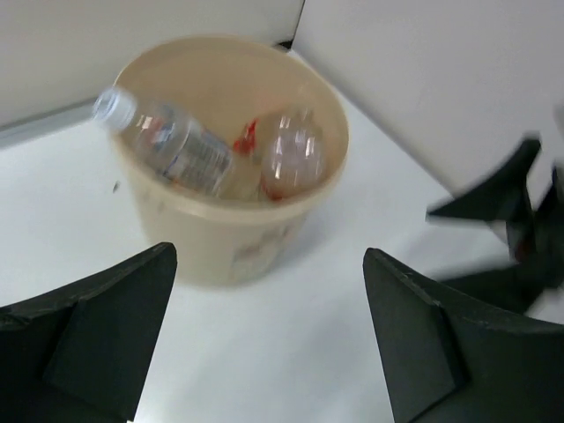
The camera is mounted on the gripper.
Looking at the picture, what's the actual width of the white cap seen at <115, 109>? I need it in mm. ~32 mm.
